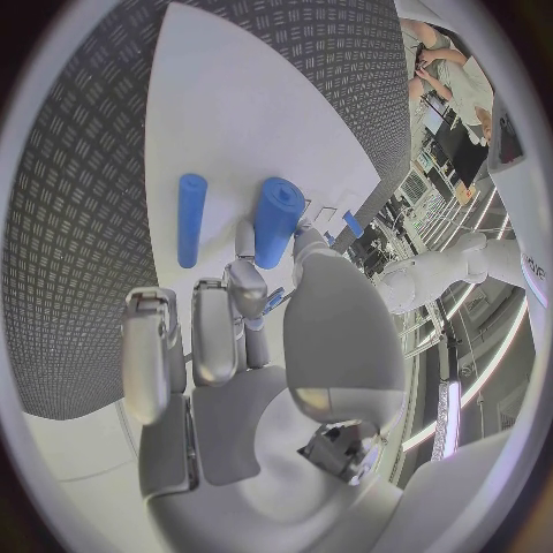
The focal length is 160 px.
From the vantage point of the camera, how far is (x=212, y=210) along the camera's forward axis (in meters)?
0.099

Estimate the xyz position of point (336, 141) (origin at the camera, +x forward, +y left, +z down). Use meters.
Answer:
(0.119, -0.063, -0.104)

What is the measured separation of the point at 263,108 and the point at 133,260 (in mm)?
115

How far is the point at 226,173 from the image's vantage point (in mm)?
86

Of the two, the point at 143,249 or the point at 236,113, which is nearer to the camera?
the point at 236,113

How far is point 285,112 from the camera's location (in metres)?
0.075

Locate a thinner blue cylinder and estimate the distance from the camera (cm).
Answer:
[190, 220], 7.6 cm

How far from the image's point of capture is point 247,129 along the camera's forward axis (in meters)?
0.072

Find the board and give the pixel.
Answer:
(220, 104)

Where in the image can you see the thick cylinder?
(277, 220)

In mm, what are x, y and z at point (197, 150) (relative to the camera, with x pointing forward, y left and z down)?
(65, 38, -52)

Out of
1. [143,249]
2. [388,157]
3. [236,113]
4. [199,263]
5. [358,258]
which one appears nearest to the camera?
[236,113]

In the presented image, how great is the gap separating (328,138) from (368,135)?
8.5 centimetres

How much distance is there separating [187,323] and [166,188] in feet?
0.524

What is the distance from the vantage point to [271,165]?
0.101m

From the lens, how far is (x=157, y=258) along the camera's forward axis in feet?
0.312

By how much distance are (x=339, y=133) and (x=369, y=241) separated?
1707 mm

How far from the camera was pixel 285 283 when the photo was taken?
36.9 centimetres

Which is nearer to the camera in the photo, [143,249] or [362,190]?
[143,249]

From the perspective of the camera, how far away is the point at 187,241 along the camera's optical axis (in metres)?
0.085
